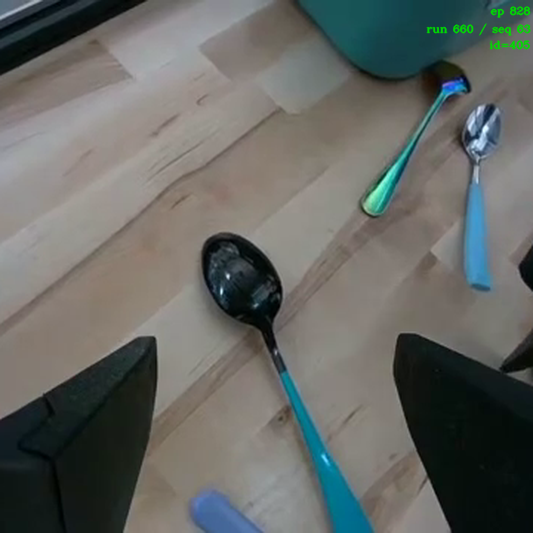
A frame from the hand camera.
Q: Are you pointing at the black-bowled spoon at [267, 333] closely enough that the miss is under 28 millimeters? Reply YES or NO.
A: NO.
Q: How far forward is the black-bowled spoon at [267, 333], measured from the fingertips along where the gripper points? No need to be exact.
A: About 144 millimeters.
